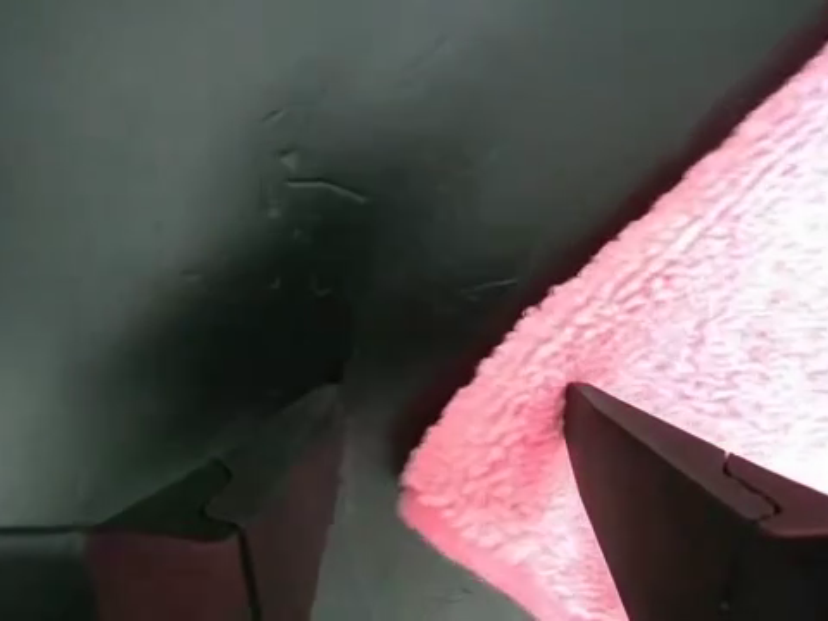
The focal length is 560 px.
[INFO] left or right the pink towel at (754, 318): right
